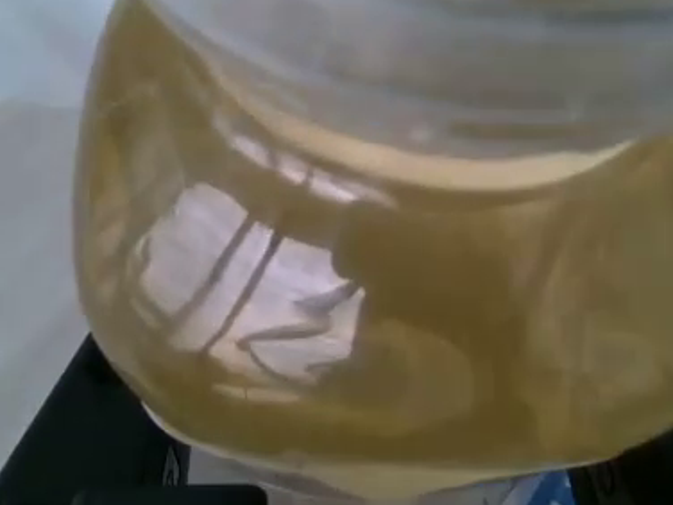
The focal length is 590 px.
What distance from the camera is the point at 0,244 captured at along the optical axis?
0.730ft

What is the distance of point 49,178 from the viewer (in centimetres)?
23.5

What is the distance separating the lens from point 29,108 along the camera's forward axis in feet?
0.826

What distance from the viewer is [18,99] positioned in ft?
0.831

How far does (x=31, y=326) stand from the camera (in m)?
0.207

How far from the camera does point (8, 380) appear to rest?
199 millimetres

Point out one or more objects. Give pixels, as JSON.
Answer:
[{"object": "bottle", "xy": [416, 289]}]

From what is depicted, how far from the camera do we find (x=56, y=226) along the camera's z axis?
0.738 feet
